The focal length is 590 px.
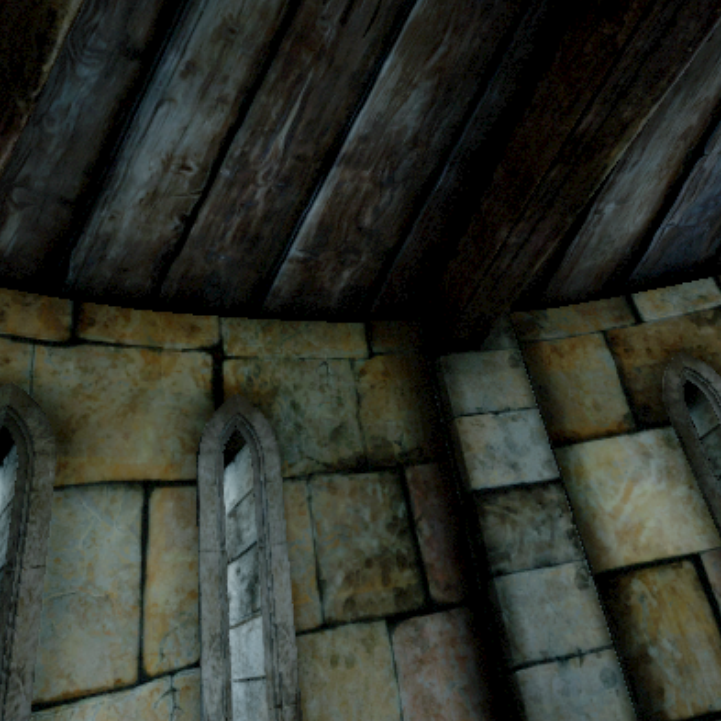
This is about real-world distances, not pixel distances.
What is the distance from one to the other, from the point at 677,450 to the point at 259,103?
9.01 ft

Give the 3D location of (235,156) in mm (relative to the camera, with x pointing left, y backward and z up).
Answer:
(436, -2010, 719)

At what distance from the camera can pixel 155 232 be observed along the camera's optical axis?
2320 mm

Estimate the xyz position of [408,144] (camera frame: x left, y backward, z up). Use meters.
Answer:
(-0.17, -2.07, 0.80)

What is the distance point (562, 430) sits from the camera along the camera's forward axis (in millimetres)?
3200

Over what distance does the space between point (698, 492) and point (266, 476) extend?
7.19 feet

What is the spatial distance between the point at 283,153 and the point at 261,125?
15 cm

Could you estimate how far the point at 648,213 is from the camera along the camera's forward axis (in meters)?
2.73

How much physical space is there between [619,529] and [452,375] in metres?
1.12

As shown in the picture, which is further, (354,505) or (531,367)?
(531,367)

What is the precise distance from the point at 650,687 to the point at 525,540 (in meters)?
0.81

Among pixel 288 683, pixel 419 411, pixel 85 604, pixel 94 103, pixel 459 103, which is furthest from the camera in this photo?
pixel 419 411

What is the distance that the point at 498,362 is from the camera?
126 inches

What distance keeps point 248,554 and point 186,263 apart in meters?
1.32

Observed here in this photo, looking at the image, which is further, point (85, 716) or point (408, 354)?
point (408, 354)

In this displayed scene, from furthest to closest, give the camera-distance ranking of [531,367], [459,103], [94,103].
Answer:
[531,367], [459,103], [94,103]

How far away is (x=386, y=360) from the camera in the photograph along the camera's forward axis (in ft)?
10.6

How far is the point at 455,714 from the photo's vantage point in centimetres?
259

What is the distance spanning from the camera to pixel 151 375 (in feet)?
8.92

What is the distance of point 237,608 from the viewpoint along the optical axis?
9.37 feet

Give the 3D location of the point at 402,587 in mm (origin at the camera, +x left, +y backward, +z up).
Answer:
(-194, -2746, -999)

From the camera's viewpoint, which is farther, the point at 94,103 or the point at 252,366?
the point at 252,366

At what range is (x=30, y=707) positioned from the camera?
203 cm
